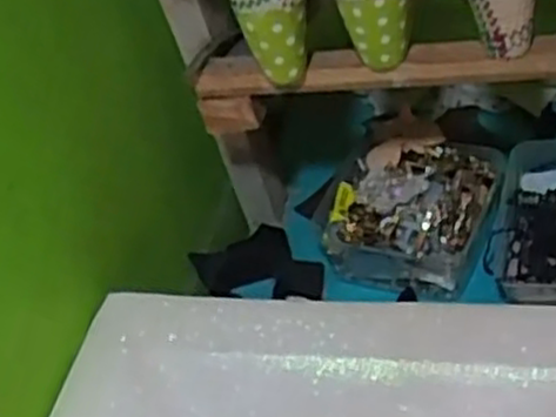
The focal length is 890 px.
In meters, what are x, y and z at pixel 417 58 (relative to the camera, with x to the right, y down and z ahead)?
(0.113, -0.120, 0.714)

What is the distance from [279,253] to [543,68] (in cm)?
34.0

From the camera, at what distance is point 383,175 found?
0.89 meters

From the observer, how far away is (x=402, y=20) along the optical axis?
68.3cm

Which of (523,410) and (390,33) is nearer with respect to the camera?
(523,410)

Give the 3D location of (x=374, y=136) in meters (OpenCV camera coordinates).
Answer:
(0.099, -0.073, 0.911)

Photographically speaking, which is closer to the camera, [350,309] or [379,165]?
[350,309]

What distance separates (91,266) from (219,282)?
16.0 cm

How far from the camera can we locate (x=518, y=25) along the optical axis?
0.65 m

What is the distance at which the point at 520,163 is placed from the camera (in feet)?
2.86

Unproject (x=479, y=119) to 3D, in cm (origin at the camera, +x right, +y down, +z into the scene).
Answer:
(23.2, -10.3, 101.9)

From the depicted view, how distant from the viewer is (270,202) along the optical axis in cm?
95.6

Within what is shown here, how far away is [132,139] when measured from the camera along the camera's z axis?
34.20 inches

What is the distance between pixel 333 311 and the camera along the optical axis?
2.220 ft

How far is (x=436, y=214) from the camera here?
0.84 metres

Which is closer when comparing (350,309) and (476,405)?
(476,405)

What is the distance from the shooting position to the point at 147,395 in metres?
0.67

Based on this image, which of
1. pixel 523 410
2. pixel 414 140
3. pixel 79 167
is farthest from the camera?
pixel 414 140

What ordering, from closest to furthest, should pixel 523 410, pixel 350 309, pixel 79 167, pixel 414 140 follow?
pixel 523 410, pixel 350 309, pixel 79 167, pixel 414 140

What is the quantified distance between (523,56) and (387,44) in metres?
0.10

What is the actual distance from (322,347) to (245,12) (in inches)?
10.28

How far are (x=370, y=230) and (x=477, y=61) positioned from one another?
217 mm

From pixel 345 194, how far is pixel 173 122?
0.623 ft
